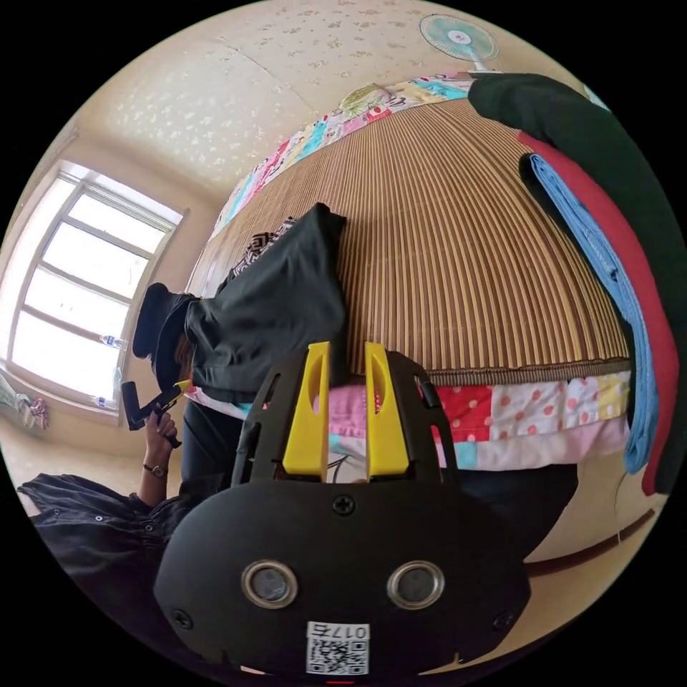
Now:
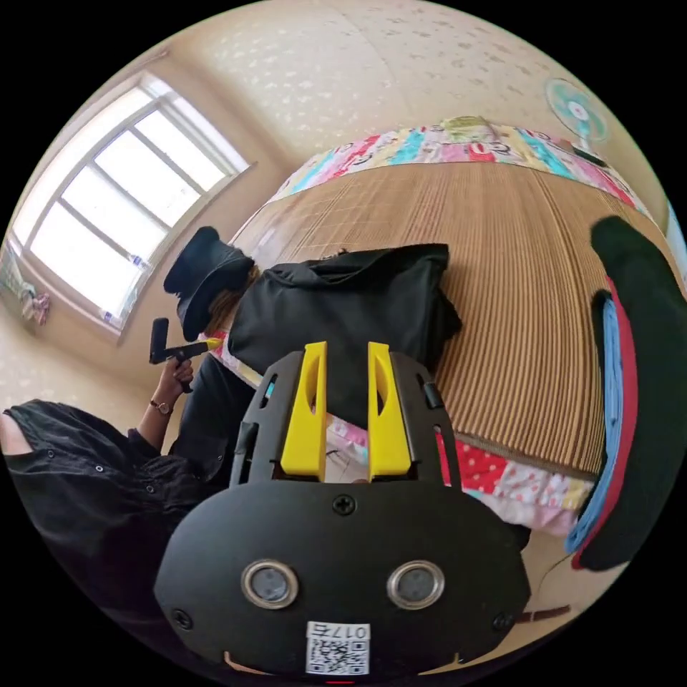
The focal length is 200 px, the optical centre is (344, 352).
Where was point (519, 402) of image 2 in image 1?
[475, 311]
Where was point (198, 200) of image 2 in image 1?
[147, 264]
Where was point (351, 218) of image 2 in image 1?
[269, 222]
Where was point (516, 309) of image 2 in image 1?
[434, 221]
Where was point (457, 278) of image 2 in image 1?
[364, 225]
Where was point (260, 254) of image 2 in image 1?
[207, 289]
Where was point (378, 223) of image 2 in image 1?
[290, 215]
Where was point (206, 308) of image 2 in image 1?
[172, 358]
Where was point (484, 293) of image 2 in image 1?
[395, 223]
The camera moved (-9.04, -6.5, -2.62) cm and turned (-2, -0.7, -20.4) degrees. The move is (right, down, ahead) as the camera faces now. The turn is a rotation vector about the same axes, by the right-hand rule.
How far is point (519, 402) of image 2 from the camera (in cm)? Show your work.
Match in image 1: (475, 311)
Lens distortion: too large to triangulate
Depth: about 20.1 cm
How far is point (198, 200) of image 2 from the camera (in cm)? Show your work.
Match in image 1: (147, 264)
Lens distortion: too large to triangulate
Depth: about 122.1 cm
